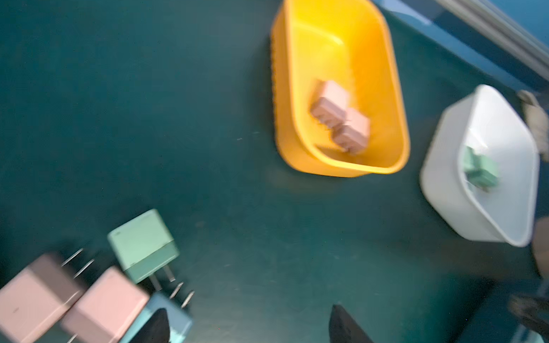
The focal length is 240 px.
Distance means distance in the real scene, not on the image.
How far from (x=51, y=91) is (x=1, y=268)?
14.4 cm

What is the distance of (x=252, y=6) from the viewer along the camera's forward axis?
0.329 metres

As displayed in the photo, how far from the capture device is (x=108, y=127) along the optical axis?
21.6cm

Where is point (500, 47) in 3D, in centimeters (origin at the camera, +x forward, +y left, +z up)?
(55.8, -47.9, 25.0)

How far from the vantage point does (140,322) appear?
7.05 inches

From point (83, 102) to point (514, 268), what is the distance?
683 millimetres

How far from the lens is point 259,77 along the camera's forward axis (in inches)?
12.07

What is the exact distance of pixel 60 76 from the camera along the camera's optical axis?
0.677ft

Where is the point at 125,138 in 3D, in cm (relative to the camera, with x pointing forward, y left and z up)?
(22.1, 14.7, 3.0)

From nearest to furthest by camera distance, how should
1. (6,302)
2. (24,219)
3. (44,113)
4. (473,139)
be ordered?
(6,302), (24,219), (44,113), (473,139)

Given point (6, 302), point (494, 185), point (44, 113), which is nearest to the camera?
point (6, 302)

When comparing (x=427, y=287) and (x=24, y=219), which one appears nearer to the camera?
(x=24, y=219)

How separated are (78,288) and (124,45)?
223mm

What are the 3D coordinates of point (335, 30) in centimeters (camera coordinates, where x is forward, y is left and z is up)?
(37.6, -9.2, 20.4)

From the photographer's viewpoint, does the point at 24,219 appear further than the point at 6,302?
Yes

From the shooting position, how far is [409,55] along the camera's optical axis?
0.475 meters

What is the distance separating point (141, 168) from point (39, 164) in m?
0.081

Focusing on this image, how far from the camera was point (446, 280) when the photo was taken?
0.375 meters

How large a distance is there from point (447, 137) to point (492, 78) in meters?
0.354

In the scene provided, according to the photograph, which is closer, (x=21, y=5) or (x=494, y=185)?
(x=21, y=5)

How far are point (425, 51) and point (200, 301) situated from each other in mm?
576

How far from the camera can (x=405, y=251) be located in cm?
35.2

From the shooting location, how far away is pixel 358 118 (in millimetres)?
327
